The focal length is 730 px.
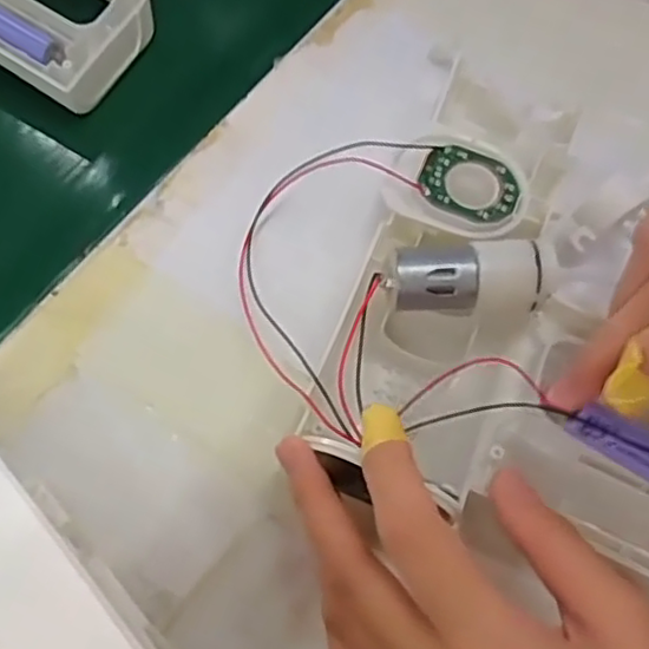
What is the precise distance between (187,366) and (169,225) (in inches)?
2.72

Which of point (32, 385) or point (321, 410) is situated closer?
point (321, 410)

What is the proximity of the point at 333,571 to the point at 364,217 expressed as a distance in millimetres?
153

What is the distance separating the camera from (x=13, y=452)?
0.879 feet

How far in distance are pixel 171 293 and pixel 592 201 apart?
0.173 metres

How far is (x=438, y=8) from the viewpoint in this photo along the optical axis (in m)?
0.384

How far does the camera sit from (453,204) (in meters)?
0.295

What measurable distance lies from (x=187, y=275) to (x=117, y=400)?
61 millimetres

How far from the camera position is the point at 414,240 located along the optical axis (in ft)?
1.008

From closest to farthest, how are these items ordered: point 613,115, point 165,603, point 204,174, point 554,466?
point 165,603 → point 554,466 → point 204,174 → point 613,115

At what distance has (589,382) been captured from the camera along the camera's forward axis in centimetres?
23.0

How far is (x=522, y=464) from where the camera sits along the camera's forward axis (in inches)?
11.06

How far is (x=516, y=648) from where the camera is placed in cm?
19.1

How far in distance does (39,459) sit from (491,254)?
0.184 meters

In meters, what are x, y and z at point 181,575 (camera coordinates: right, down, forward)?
(-0.052, 0.091, 0.259)

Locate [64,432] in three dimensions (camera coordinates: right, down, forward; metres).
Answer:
(-0.101, 0.042, 0.274)

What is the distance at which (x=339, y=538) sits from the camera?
218mm

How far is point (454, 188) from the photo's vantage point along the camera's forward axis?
298 millimetres

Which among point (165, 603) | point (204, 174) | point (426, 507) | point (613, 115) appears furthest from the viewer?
point (613, 115)

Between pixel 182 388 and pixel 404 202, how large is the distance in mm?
115

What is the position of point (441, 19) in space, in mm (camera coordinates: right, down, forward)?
(58, -154, 380)

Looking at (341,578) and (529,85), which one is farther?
(529,85)

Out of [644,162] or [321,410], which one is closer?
[321,410]
